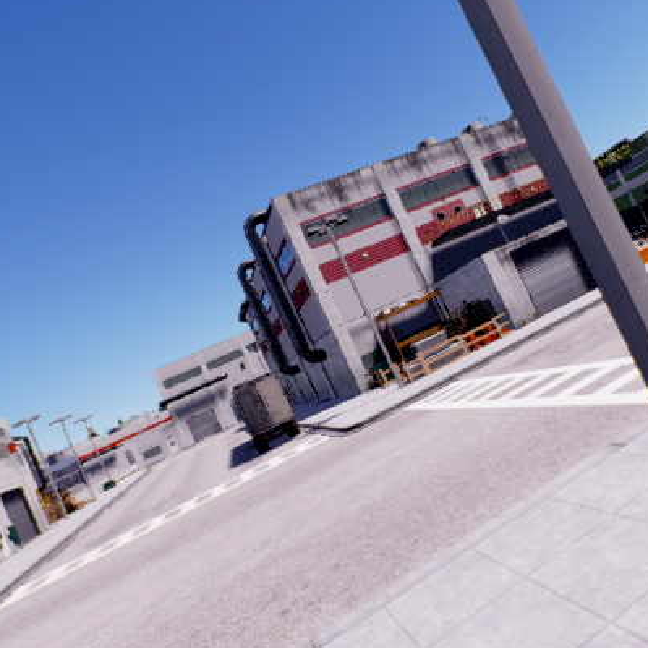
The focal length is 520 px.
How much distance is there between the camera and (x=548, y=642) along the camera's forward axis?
425 cm

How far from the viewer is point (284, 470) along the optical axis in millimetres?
21208

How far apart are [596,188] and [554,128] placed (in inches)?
14.7

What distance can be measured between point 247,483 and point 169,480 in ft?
77.3

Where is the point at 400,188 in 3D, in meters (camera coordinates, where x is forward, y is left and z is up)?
(38.75, -5.99, 10.30)

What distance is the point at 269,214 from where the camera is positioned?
1553 inches

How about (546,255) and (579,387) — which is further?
(546,255)

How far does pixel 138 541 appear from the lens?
2098 cm

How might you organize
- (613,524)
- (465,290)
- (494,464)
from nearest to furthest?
1. (613,524)
2. (494,464)
3. (465,290)

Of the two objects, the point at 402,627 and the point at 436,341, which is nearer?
the point at 402,627

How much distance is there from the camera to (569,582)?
16.0 feet

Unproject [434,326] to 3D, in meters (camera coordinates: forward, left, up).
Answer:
(35.84, -7.94, -0.14)

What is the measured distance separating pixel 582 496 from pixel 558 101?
216 inches

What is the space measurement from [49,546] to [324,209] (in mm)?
27257

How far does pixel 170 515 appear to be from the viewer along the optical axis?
23.7 m

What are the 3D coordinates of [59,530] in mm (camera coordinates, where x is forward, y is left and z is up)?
(41524, 19687, -15527)

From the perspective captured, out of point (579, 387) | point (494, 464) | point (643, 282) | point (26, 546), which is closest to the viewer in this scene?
point (643, 282)

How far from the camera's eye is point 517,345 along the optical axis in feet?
79.9

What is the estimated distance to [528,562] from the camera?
5.54 metres

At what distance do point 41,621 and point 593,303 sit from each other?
2598 cm

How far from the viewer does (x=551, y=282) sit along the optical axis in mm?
31111

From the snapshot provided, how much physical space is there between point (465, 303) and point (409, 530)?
26.9m
